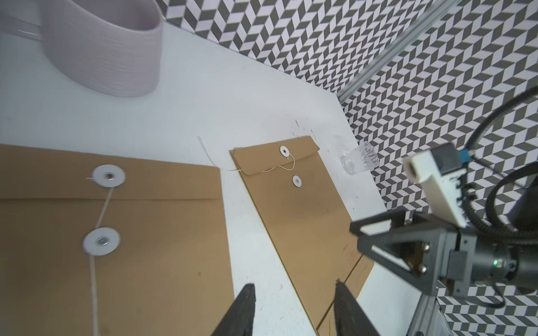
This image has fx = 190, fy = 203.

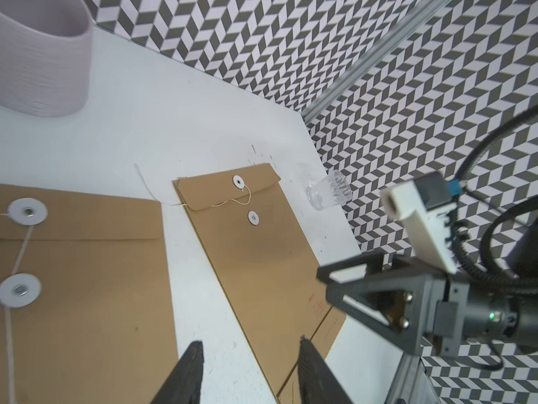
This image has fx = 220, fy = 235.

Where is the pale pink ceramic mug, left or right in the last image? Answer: Left.
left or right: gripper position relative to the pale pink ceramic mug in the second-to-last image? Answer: Right.
